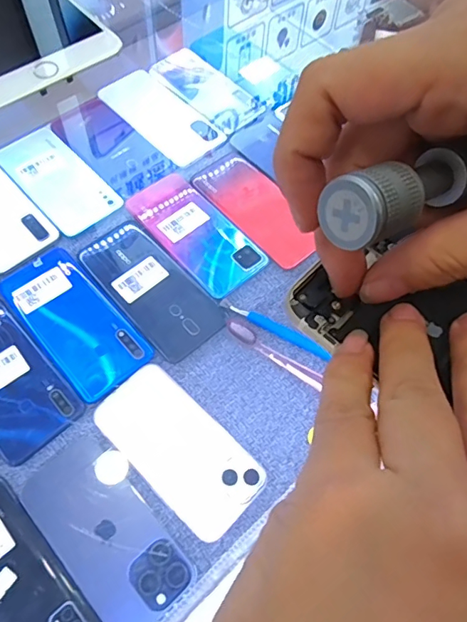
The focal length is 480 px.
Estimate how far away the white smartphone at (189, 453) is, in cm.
40.1
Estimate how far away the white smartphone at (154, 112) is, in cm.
58.5
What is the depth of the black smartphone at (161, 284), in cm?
47.4
